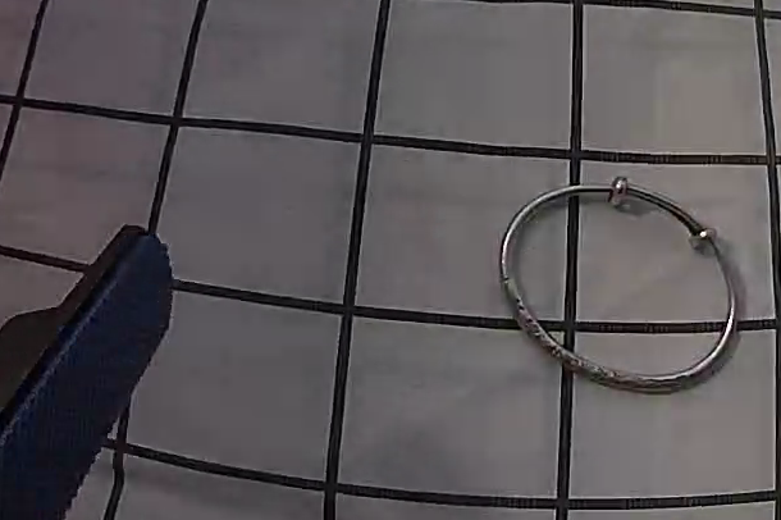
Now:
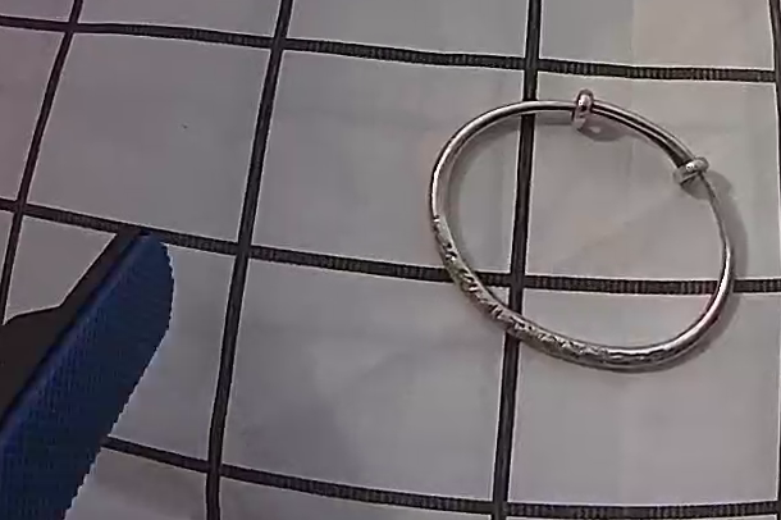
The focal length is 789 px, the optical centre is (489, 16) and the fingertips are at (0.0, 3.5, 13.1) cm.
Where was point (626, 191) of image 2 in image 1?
[652, 254]
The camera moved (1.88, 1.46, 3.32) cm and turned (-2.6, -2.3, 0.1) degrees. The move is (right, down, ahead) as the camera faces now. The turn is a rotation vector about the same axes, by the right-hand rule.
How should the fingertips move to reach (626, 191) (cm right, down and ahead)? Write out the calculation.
Same point in image 1: (652, 254)
Lens distortion: too large to triangulate
Depth by eye: about 13.2 cm
Right of the camera = (x - centre x) * depth / focal length = (626 - 489) * 13.2 / 789 = 2.3 cm
Down from the camera = (y - centre y) * depth / focal length = (191 - 16) * 13.2 / 789 = 2.9 cm
Offset = (right, down, depth) - fingertips = (2.3, 2.9, 13.2) - (0.0, 3.5, 13.1) = (2.3, -0.6, 0.1) cm
Between the fingers? maybe
